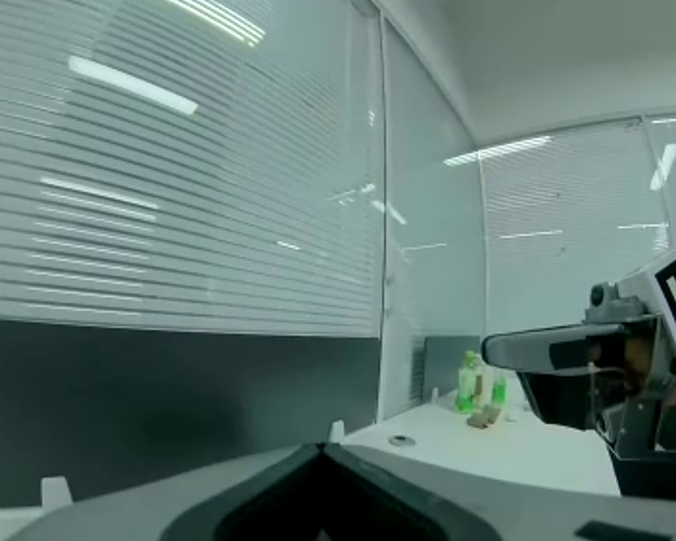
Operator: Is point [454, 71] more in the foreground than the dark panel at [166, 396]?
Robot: no
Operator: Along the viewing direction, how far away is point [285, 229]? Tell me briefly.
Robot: Approximately 23.4 inches.
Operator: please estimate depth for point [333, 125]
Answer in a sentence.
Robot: I'd say 29.5 inches.
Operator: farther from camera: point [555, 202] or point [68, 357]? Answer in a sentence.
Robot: I think point [555, 202].
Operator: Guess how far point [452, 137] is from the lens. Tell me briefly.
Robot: Close to 60.8 inches.
